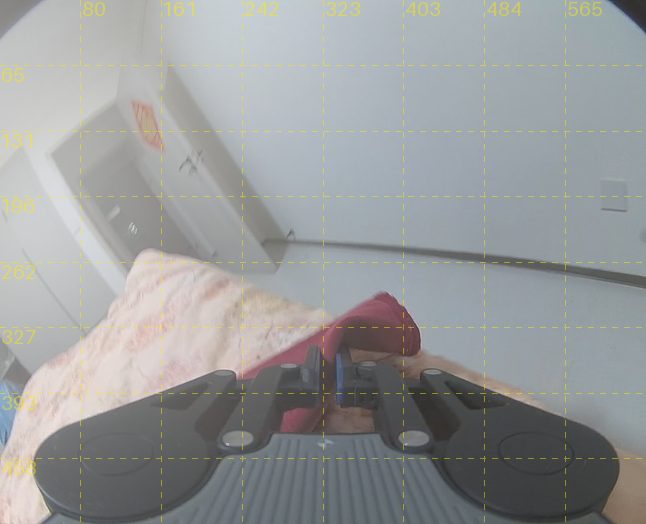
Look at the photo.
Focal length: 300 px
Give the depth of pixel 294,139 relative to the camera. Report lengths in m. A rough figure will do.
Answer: about 1.5m
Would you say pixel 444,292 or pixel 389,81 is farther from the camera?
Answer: pixel 444,292
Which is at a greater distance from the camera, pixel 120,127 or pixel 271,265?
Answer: pixel 120,127
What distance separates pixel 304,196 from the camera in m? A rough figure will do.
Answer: about 1.8m
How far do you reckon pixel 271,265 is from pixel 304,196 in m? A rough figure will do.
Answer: about 0.6m
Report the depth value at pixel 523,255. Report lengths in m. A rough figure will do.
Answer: about 1.1m
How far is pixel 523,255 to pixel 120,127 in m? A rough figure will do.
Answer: about 4.2m
